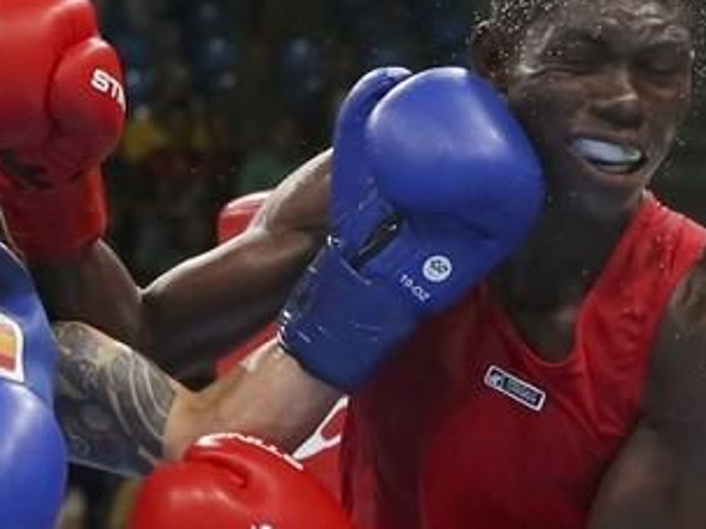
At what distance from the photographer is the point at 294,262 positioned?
2.47 m

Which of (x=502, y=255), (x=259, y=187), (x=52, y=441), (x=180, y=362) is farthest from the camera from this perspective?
(x=259, y=187)

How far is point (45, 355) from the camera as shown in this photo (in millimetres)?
2167

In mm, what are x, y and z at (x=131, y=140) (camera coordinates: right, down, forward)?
(-693, -387, 7368)

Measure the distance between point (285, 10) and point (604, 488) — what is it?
20.4 ft

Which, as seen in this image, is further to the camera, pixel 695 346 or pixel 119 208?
pixel 119 208

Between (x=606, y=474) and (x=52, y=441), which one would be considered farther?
(x=606, y=474)

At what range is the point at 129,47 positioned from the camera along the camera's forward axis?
797 centimetres

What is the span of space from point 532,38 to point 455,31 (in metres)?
4.55

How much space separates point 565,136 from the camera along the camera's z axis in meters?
2.09

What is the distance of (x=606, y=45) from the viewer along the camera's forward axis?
2.08 metres

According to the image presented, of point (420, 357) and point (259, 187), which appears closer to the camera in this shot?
point (420, 357)

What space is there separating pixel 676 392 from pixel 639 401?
1.9 inches

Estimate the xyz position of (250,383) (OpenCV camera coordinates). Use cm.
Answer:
(-10, 11, 222)

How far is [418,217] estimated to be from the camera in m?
2.09

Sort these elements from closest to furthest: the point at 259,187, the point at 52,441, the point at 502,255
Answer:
1. the point at 52,441
2. the point at 502,255
3. the point at 259,187

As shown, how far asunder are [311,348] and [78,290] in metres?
0.35

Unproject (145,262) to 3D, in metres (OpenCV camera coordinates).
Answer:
(-0.60, -0.01, 6.84)

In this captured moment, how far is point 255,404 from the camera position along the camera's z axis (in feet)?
7.22

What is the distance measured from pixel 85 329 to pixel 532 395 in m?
0.48

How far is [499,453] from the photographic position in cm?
215

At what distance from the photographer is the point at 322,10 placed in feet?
26.5

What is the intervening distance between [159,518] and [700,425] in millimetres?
491
